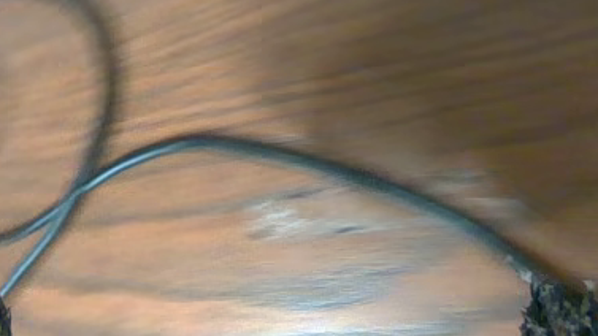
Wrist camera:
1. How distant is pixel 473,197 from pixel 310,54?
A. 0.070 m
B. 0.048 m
A.
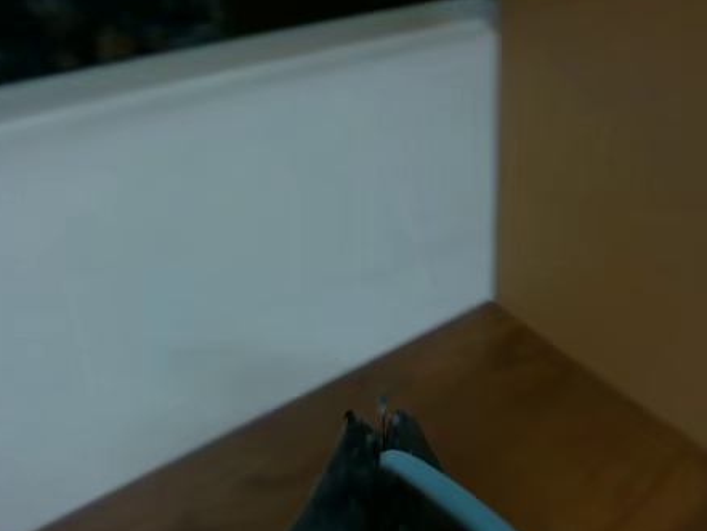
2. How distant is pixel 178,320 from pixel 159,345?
0.030 m.
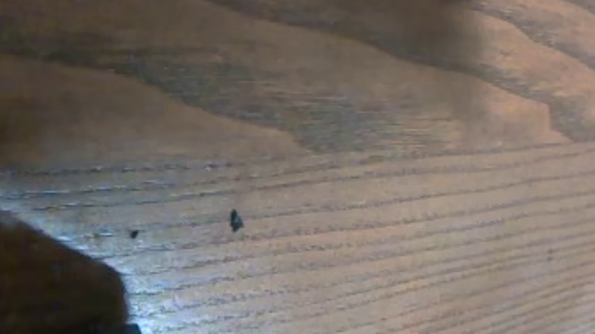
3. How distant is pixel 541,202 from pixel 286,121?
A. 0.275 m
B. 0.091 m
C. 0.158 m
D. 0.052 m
B.
